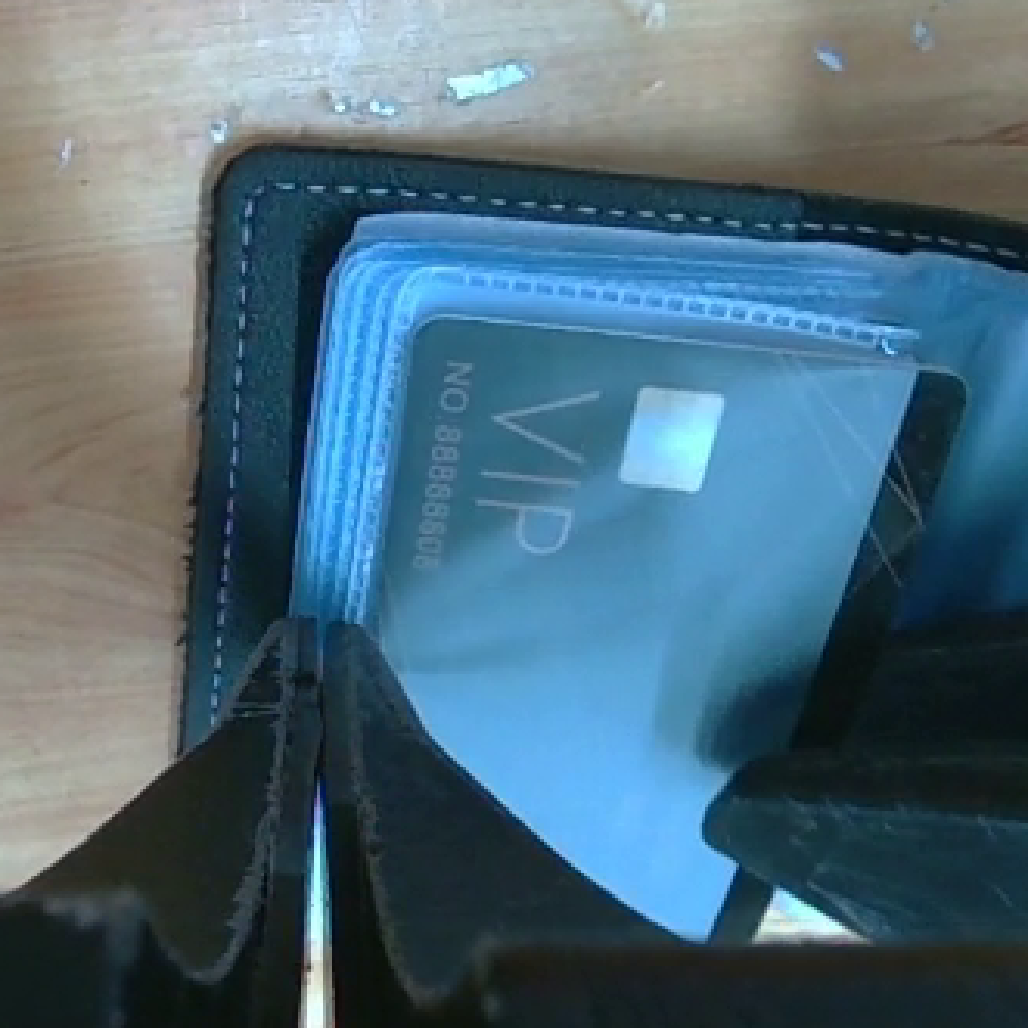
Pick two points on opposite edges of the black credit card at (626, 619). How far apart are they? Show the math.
Actual span ≈ 5.4 cm
Opposite edges: (376, 581), (864, 657)
Apparent span = sqrt((864 - 376)^2 + (657 - 581)^2) = 494 px
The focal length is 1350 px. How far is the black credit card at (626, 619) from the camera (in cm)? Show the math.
Distance = focal length * actual span / apparent span = 1350 * 5.4 / 494 = 14.8 cm
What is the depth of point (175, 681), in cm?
15.7
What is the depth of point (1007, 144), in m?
0.151
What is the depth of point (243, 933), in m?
0.070
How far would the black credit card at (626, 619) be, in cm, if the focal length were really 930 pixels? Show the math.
Distance = focal length * actual span / apparent span = 930 * 5.4 / 494 = 10.2 cm
